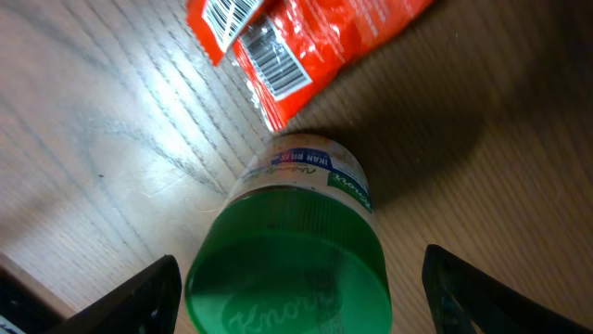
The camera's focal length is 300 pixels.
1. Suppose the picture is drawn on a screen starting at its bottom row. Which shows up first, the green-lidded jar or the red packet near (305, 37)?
the green-lidded jar
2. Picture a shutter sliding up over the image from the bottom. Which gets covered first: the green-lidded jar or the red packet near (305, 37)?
the green-lidded jar
